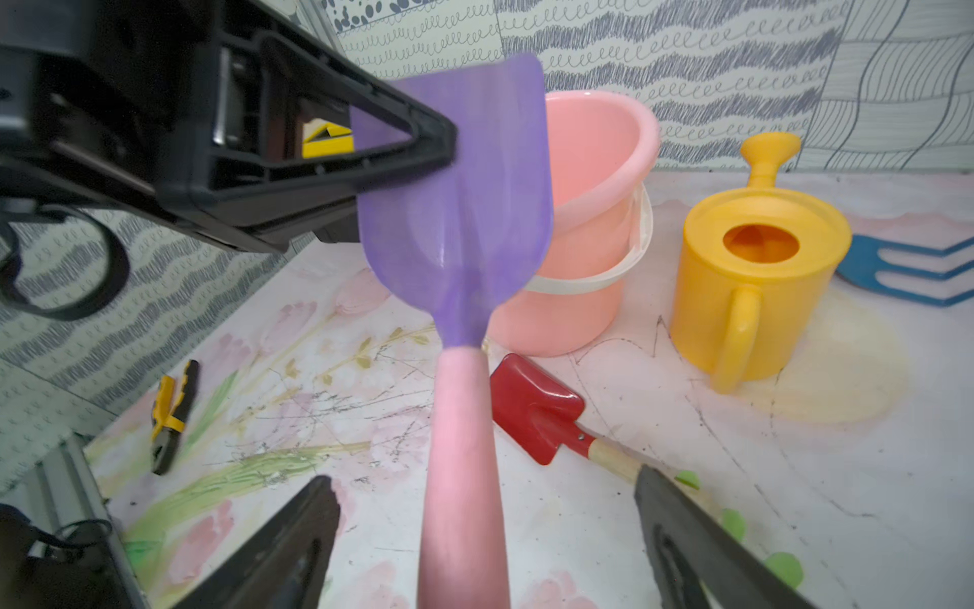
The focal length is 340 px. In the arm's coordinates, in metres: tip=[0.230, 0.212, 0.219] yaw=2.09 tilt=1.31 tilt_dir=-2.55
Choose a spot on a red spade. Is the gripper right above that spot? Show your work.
Red spade: at (537, 408)
Spot straight below the gripper: (484, 492)
Offset right in the picture ~ -0.003 m
Offset up in the picture ~ 0.139 m
Picture right, in the arm's axes = (cos(yaw), sin(yaw)) = (cos(2.09), sin(2.09)) = (-0.496, 0.868)
Picture up, in the arm's axes = (-sin(yaw), cos(yaw)) = (-0.868, -0.496)
Move = offset right * picture right + offset up * picture up = -0.003 * (-0.496, 0.868) + 0.139 * (-0.868, -0.496) = (-0.119, -0.072) m
Goal = tip + move = (0.230, 0.212) + (-0.119, -0.072) = (0.111, 0.140) m
Distance to move = sqrt((-0.119)**2 + (-0.072)**2) = 0.139 m
Lined up (within 0.02 m)? 0.139 >= 0.02, so no
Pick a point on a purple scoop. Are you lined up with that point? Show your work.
Purple scoop: at (464, 200)
Spot straight below the gripper: (484, 492)
Offset right in the picture ~ 0.003 m
Offset up in the picture ~ 0.082 m
Picture right, in the arm's axes = (cos(yaw), sin(yaw)) = (cos(2.09), sin(2.09)) = (-0.496, 0.868)
Picture up, in the arm's axes = (-sin(yaw), cos(yaw)) = (-0.868, -0.496)
Move = offset right * picture right + offset up * picture up = 0.003 * (-0.496, 0.868) + 0.082 * (-0.868, -0.496) = (-0.073, -0.038) m
Goal = tip + move = (0.230, 0.212) + (-0.073, -0.038) = (0.157, 0.174) m
Distance to move = sqrt((-0.073)**2 + (-0.038)**2) = 0.082 m
Lined up (within 0.02 m)? 0.082 >= 0.02, so no
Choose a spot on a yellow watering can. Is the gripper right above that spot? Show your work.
Yellow watering can: at (758, 316)
Spot straight below the gripper: (484, 492)
Offset right in the picture ~ 0.154 m
Offset up in the picture ~ 0.118 m
Picture right, in the arm's axes = (cos(yaw), sin(yaw)) = (cos(2.09), sin(2.09)) = (-0.496, 0.868)
Picture up, in the arm's axes = (-sin(yaw), cos(yaw)) = (-0.868, -0.496)
Move = offset right * picture right + offset up * picture up = 0.154 * (-0.496, 0.868) + 0.118 * (-0.868, -0.496) = (-0.179, 0.075) m
Goal = tip + move = (0.230, 0.212) + (-0.179, 0.075) = (0.051, 0.287) m
Distance to move = sqrt((-0.179)**2 + 0.075**2) = 0.194 m
Lined up (within 0.02 m)? 0.194 >= 0.02, so no
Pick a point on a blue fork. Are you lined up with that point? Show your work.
Blue fork: at (865, 274)
Spot straight below the gripper: (484, 492)
Offset right in the picture ~ 0.315 m
Offset up in the picture ~ 0.215 m
Picture right, in the arm's axes = (cos(yaw), sin(yaw)) = (cos(2.09), sin(2.09)) = (-0.496, 0.868)
Picture up, in the arm's axes = (-sin(yaw), cos(yaw)) = (-0.868, -0.496)
Move = offset right * picture right + offset up * picture up = 0.315 * (-0.496, 0.868) + 0.215 * (-0.868, -0.496) = (-0.343, 0.167) m
Goal = tip + move = (0.230, 0.212) + (-0.343, 0.167) = (-0.113, 0.379) m
Distance to move = sqrt((-0.343)**2 + 0.167**2) = 0.381 m
Lined up (within 0.02 m)? 0.381 >= 0.02, so no
